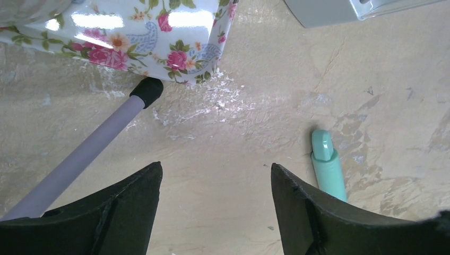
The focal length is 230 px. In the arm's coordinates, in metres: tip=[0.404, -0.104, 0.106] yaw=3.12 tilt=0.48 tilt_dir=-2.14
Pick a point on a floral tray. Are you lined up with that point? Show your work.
Floral tray: pixel (155, 38)
Where the gripper would land: (195, 115)
Error right in the image ~ -0.031 m
Error up in the image ~ 0.073 m
Image right, in the arm's axes = (cos(yaw), sin(yaw)) = (cos(3.12), sin(3.12)) = (-1.000, 0.022)
Image up, in the arm's axes = (-sin(yaw), cos(yaw)) = (-0.022, -1.000)
Move = error right * image right + error up * image up = -0.031 * (-1.000, 0.022) + 0.073 * (-0.022, -1.000) = (0.029, -0.074) m
Goal = tip + move = (0.404, -0.104) + (0.029, -0.074) = (0.433, -0.178) m
Length of the move = sqrt(0.029**2 + (-0.074)**2) = 0.079 m
Lined up (within 0.02 m)? 0.079 >= 0.02, so no
